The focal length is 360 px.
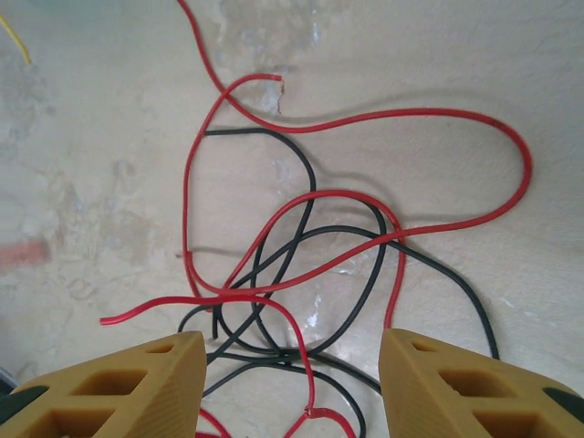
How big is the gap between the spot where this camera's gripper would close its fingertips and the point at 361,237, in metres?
0.104

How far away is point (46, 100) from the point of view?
353 millimetres

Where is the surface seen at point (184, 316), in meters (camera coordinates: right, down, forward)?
(-0.076, 0.072, 0.258)

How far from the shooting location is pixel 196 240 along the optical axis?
25.0 cm

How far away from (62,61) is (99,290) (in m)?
0.218

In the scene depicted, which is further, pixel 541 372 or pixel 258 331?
pixel 258 331

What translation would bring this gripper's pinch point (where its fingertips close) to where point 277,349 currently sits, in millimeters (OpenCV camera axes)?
(-8, 45, 120)

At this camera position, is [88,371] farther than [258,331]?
No

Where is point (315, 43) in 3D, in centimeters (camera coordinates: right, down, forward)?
(1.4, -9.6, 19.9)

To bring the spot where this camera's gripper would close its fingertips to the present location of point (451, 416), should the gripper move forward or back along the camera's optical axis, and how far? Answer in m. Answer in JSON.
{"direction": "back", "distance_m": 0.038}

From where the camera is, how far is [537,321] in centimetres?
14.8

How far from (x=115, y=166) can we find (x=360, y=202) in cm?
21.5

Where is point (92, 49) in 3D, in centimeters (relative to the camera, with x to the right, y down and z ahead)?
(-17.2, -14.6, 31.1)

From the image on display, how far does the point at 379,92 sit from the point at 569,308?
126 mm

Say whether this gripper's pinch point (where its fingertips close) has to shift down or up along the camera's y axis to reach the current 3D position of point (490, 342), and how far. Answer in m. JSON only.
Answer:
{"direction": "down", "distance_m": 0.020}

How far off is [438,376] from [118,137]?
29.9 centimetres

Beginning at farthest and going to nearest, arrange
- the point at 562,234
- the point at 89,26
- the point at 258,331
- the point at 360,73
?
1. the point at 89,26
2. the point at 258,331
3. the point at 360,73
4. the point at 562,234

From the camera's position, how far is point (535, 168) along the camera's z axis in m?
0.148

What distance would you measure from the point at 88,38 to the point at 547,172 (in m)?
0.355

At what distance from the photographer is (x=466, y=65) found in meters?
0.160

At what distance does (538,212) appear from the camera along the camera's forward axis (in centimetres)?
14.7

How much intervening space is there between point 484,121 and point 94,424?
0.167m

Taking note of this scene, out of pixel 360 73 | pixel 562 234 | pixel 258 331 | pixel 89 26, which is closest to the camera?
pixel 562 234

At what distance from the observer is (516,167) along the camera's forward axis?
151 millimetres

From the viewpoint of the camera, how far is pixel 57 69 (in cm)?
34.1

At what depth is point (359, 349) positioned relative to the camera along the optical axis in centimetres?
19.0

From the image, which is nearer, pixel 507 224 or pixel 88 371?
pixel 88 371
